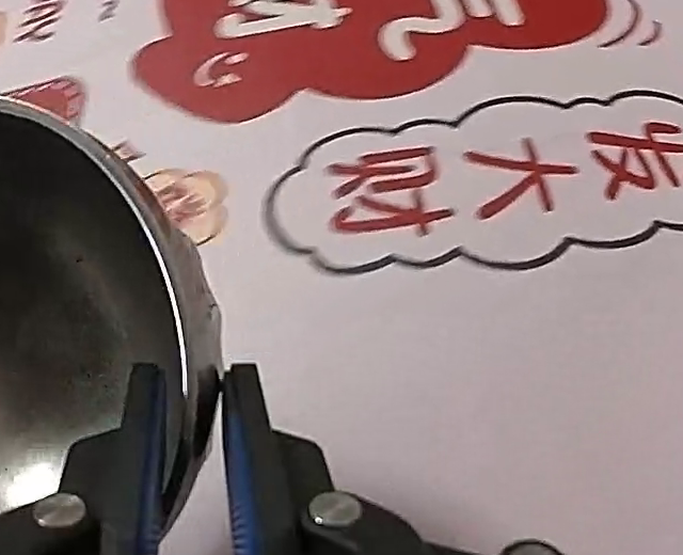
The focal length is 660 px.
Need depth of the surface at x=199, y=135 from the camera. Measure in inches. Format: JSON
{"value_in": 12.1}
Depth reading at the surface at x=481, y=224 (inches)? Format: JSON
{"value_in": 10.2}
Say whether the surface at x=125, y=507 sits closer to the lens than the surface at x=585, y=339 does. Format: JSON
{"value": true}
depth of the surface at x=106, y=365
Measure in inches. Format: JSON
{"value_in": 5.4}
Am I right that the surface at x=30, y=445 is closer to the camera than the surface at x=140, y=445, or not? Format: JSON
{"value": false}
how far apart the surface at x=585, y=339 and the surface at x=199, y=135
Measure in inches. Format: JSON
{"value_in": 7.9}
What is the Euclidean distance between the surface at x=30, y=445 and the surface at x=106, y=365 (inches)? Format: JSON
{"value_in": 1.2}
